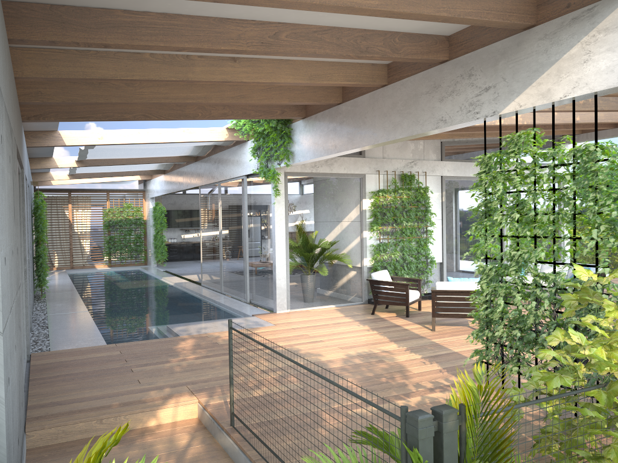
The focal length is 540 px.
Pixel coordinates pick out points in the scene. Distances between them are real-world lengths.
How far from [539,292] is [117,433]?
4133 millimetres

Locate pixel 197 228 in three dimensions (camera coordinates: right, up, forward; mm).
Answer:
(-5149, 126, 24751)

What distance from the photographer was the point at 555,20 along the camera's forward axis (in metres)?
4.49

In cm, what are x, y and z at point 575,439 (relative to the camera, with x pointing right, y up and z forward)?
(141, -111, 284)

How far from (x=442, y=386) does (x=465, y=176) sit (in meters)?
7.45

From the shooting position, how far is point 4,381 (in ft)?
8.13

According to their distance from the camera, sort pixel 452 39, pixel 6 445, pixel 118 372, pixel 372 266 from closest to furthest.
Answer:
1. pixel 6 445
2. pixel 452 39
3. pixel 118 372
4. pixel 372 266

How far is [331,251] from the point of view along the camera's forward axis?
1059 centimetres

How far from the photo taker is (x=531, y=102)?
474 centimetres

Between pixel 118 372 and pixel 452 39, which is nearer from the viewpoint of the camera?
pixel 452 39

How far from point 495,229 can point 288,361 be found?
295 cm

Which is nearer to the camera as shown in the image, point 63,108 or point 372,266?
point 63,108

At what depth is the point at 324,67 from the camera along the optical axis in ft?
20.6

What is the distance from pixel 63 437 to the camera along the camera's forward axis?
4.70 meters

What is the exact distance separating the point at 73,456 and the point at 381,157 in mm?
8226

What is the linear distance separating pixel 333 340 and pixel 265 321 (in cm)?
193

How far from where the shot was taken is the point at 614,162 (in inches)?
167

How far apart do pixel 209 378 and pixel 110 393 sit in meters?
1.03

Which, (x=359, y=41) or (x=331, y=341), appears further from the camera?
(x=331, y=341)

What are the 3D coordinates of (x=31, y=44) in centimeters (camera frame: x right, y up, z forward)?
(-209, 141, 403)

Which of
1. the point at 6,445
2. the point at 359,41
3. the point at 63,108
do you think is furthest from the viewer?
the point at 63,108

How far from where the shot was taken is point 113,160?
13889 mm

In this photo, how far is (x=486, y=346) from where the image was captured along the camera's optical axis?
5385mm
